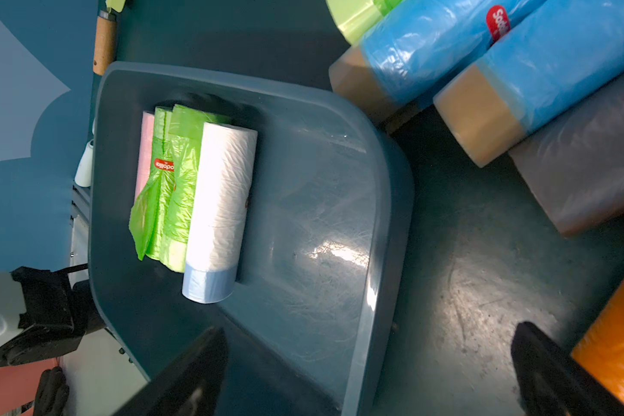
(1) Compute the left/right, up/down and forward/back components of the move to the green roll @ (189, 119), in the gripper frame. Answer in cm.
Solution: Move the gripper 15.6 centimetres to the left, 2.0 centimetres up and 19.4 centimetres forward.
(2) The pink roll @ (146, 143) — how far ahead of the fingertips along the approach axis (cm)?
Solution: Looks like 23.8 centimetres.
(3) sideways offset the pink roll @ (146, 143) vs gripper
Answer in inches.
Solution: Estimate: 9.3 inches to the left.
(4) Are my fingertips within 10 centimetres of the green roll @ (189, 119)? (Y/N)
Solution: N
